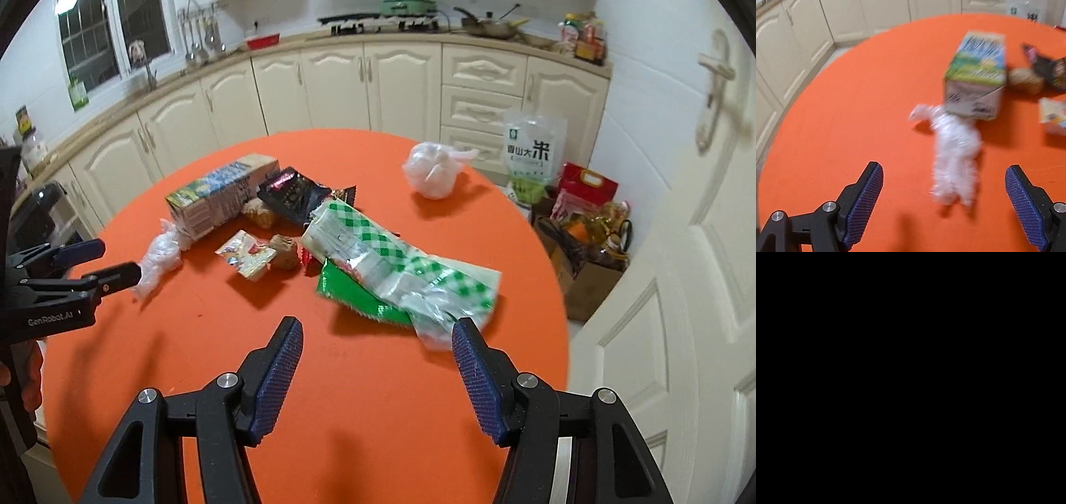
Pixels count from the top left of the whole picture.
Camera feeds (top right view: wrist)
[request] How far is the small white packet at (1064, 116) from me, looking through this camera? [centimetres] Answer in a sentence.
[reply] From the viewpoint of this photo, the small white packet at (1064, 116) is 14.9 cm away.
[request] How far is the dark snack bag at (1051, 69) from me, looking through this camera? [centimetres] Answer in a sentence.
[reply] From the viewpoint of this photo, the dark snack bag at (1051, 69) is 18.9 cm away.
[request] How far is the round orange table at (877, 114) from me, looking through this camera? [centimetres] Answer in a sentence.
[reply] From the viewpoint of this photo, the round orange table at (877, 114) is 23.4 cm away.
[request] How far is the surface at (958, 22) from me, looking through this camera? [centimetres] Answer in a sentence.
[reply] From the viewpoint of this photo, the surface at (958, 22) is 33.6 cm away.
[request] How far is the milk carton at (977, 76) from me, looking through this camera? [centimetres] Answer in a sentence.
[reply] From the viewpoint of this photo, the milk carton at (977, 76) is 16.0 cm away.
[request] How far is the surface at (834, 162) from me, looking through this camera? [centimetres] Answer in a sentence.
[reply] From the viewpoint of this photo, the surface at (834, 162) is 20.6 cm away.
